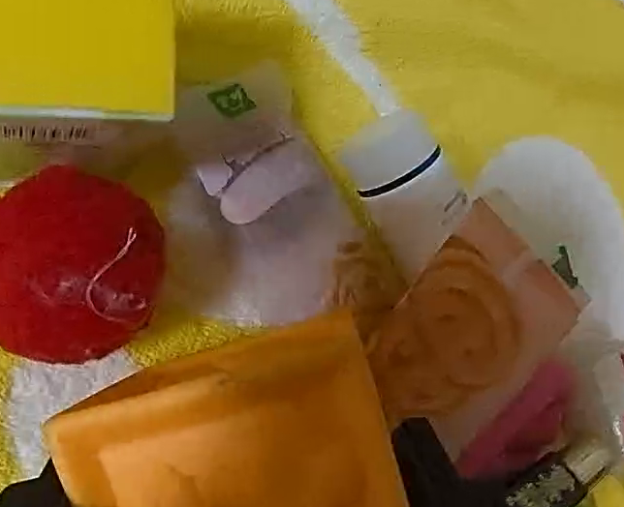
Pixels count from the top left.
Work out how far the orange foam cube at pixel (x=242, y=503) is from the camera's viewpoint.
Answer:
around 8.4 cm
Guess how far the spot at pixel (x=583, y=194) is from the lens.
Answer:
around 25.2 cm
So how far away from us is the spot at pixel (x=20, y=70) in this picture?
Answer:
around 8.7 cm
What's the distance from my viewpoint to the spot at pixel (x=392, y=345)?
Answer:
around 13.9 cm
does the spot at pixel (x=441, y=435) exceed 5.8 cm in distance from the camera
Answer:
yes
